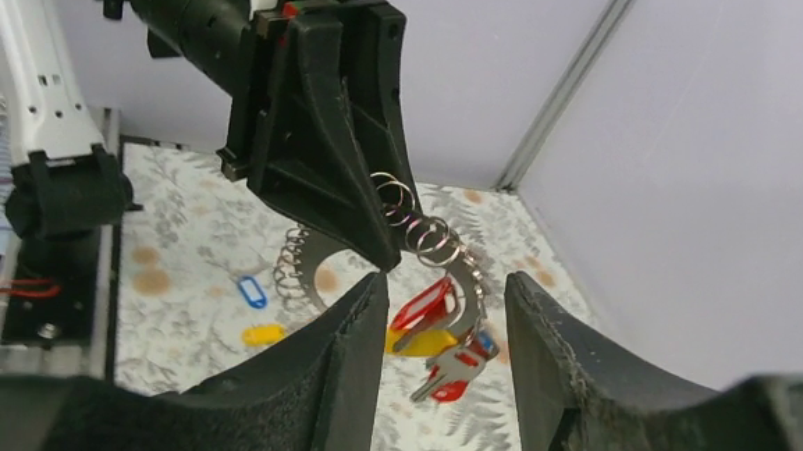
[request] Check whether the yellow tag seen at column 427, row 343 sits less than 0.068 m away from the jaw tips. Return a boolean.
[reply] false
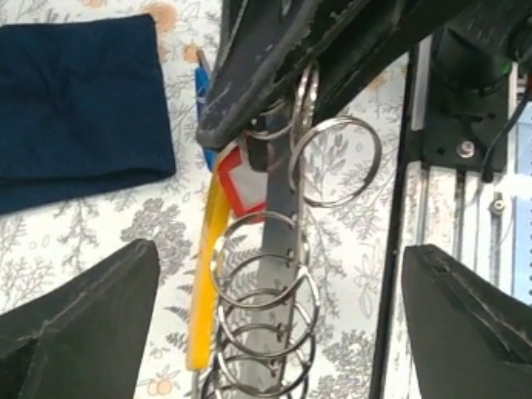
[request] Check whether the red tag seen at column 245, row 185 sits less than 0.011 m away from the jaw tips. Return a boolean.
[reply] false
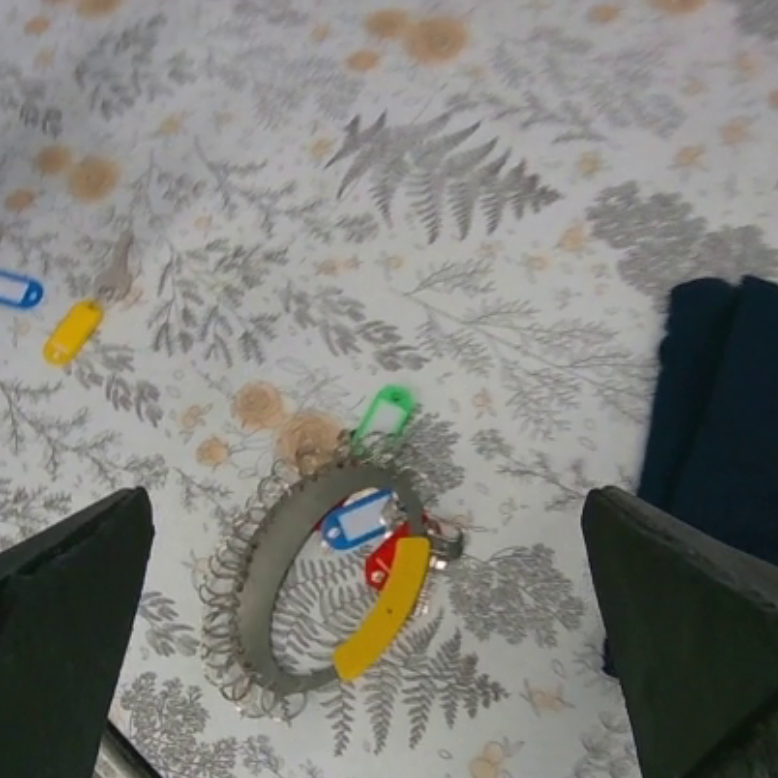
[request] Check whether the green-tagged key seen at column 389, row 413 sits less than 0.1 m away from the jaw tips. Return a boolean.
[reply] false
